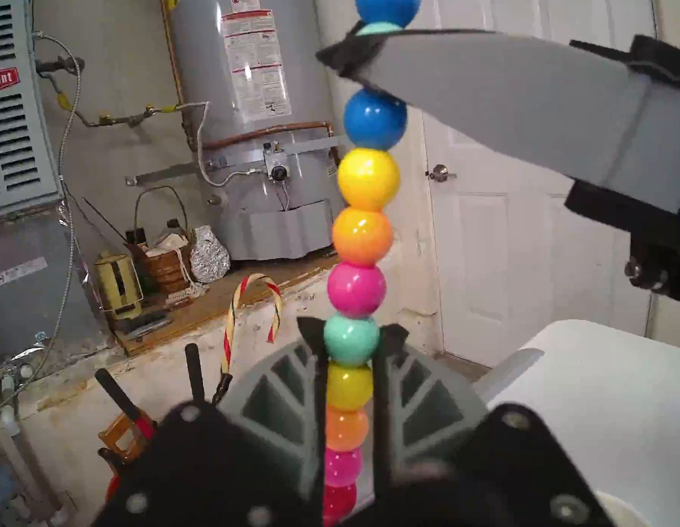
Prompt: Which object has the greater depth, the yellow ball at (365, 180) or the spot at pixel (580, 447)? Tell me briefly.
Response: The spot at pixel (580, 447) sits farther back.

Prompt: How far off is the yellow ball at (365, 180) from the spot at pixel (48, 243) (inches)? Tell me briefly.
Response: 46.0 inches or so.

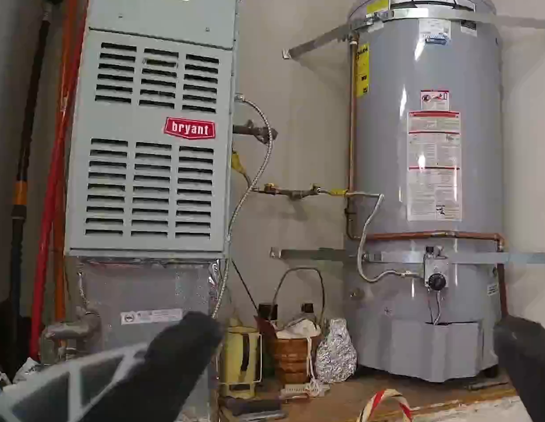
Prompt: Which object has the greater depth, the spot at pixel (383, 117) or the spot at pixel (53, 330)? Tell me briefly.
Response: The spot at pixel (383, 117) sits farther back.

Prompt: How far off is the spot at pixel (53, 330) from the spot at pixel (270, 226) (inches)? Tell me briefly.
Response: 38.7 inches or so.

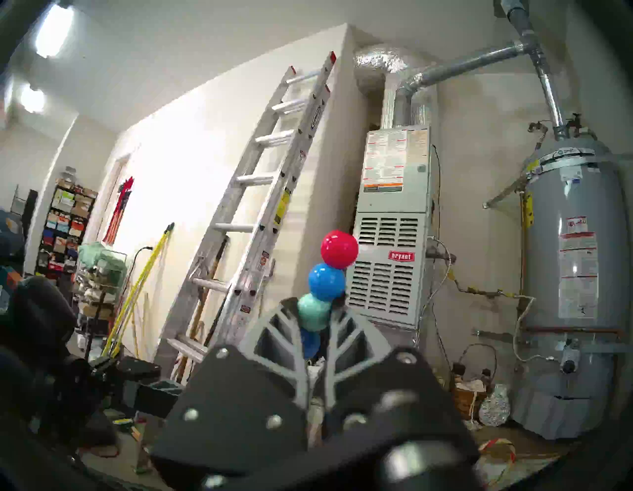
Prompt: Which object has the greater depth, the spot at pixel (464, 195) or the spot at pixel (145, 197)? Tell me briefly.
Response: The spot at pixel (145, 197) sits farther back.

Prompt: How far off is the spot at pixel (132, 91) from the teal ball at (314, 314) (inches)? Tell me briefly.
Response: 162.0 inches or so.

